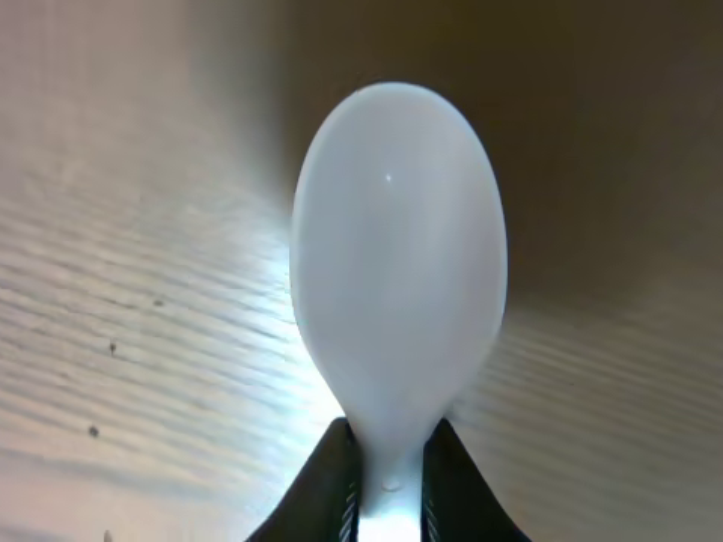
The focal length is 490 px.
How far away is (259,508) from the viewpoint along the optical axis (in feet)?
0.508

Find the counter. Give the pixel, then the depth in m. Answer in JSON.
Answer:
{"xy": [36, 303], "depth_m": 0.129}

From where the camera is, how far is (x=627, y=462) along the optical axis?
0.130 m

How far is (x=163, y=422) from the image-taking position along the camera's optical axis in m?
0.143

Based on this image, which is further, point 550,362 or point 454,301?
point 550,362

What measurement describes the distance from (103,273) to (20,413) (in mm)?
62

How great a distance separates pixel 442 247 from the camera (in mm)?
69

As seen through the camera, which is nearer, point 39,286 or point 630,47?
point 630,47

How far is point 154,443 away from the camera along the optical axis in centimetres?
14.7

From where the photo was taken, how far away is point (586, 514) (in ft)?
0.461

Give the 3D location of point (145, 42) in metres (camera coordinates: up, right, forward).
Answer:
(0.045, -0.042, 0.098)

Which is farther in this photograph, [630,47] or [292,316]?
[292,316]

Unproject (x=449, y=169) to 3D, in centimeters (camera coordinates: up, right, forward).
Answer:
(1.4, 1.2, 6.7)

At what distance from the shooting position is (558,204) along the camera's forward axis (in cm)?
10.2

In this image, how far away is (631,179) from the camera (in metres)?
0.097

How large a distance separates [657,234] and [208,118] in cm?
9.8

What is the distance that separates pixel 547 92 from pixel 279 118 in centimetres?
5.3

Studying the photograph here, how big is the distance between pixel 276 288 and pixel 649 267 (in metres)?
0.085
